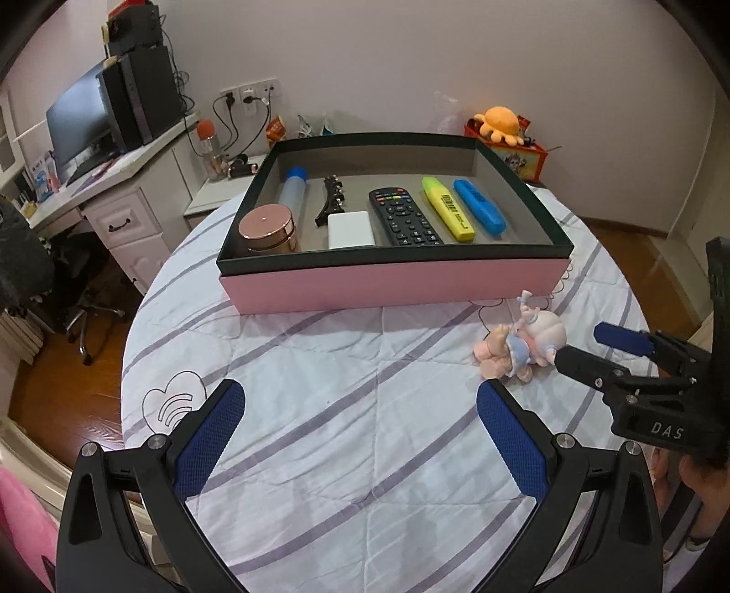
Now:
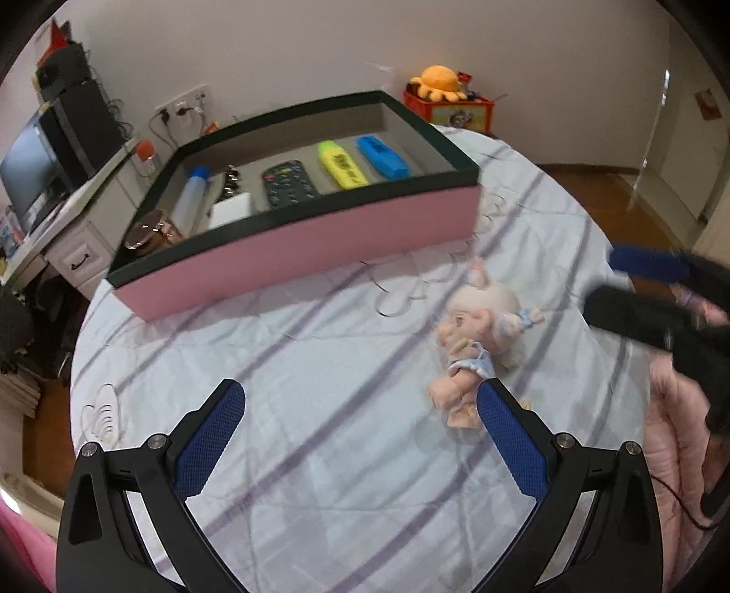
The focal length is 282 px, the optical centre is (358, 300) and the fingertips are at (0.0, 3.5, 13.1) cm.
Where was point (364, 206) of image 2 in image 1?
[484, 260]
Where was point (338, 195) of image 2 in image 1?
[464, 247]
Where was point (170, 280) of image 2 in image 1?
[287, 282]
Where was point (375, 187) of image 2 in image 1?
[495, 246]
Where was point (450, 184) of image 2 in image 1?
[549, 255]
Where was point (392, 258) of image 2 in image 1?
[493, 303]
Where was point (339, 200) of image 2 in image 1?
[464, 251]
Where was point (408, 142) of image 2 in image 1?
[501, 196]
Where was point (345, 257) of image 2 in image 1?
[456, 295]
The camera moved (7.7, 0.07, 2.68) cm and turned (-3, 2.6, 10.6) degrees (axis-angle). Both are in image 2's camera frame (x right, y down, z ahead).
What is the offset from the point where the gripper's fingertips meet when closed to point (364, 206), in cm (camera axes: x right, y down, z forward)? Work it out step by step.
Same point in image 1: (484, 260)
Lens distortion: too large to triangulate
Depth by eye ≈ 15.9 cm
Right of the camera ≈ 0.4 cm
Down from the camera ≈ -5.5 cm
From the fingertips = (right, down, depth) − fingertips = (0.4, -5.5, 15.9) − (0.0, 3.5, 13.1) = (0.4, -9.0, 2.8) cm
Between the fingers? no
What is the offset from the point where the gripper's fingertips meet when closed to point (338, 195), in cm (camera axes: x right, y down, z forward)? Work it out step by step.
Same point in image 1: (464, 247)
Lens distortion: too large to triangulate
Depth by eye ≈ 15.2 cm
Right of the camera ≈ -1.1 cm
Down from the camera ≈ -5.9 cm
From the fingertips = (right, down, depth) − fingertips = (-1.1, -5.9, 15.2) − (0.0, 3.5, 13.1) = (-1.1, -9.4, 2.1) cm
Between the fingers? no
